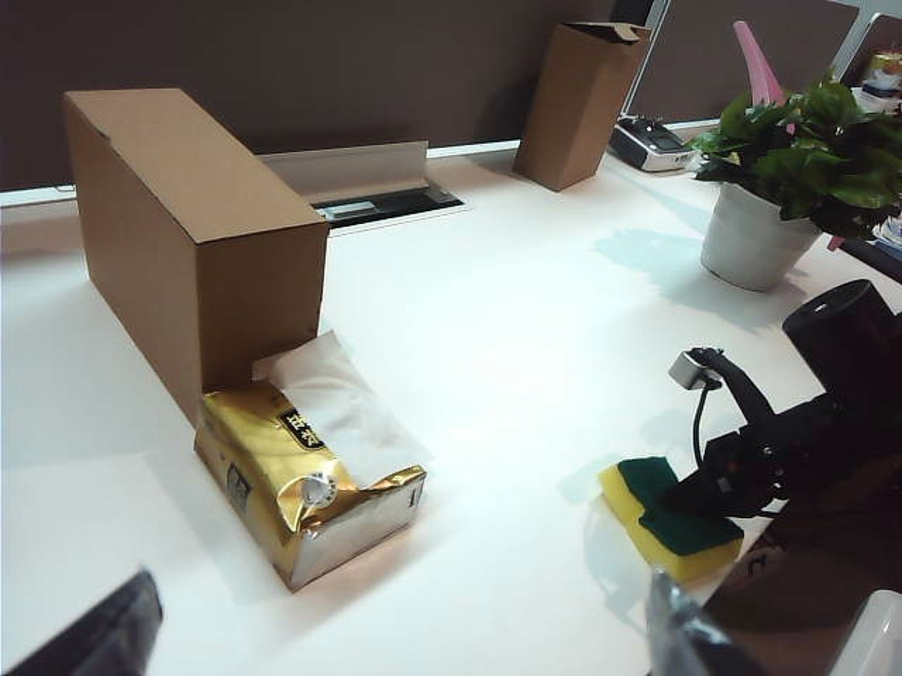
Operator: Does moving the sponge a short way to the right in the image take it farther from the tissue pack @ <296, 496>?
Robot: Yes.
Operator: If the sponge were turned to face away from the tissue pack, which way would it face in the image, left or right?
Robot: Right.
Operator: If you cut the picture in two and binned the half without the brown cardboard box @ <205, 252>, which half, left or right, did you bin?
Robot: Right.
